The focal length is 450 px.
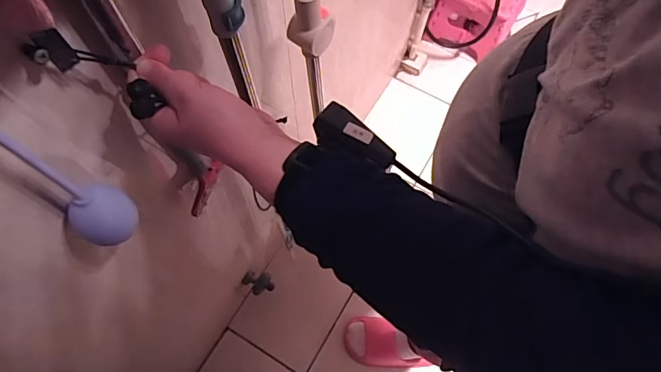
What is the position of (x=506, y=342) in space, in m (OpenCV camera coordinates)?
(0.088, 0.079, 0.228)

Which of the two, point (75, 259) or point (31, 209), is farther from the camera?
point (75, 259)

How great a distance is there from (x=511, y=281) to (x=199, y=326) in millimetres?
856

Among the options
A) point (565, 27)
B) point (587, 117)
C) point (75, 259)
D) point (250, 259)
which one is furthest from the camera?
point (250, 259)

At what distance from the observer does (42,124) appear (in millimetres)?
341

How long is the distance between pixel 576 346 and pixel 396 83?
51.43 inches

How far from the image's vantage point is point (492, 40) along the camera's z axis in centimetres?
138.4

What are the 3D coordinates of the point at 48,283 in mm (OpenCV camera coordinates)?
(-271, 93, 434)

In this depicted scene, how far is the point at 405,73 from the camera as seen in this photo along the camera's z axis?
144.5 cm

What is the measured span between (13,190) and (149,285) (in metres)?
0.320

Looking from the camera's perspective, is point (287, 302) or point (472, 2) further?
point (472, 2)

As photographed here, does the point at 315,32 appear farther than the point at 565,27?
Yes

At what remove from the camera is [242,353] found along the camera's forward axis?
1.117 metres

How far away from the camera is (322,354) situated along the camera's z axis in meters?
1.119

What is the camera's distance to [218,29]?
15.54 inches

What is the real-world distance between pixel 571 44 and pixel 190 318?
2.705 ft

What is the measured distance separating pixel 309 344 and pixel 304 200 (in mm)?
899

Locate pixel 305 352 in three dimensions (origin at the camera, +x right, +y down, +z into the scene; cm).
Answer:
(-6.3, 41.0, 112.0)

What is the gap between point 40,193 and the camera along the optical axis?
0.371m

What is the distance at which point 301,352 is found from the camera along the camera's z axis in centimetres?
112.1

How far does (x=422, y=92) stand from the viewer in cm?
146.6

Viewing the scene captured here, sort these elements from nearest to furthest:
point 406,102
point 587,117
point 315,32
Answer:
point 587,117 < point 315,32 < point 406,102

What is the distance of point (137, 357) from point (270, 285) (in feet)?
1.255
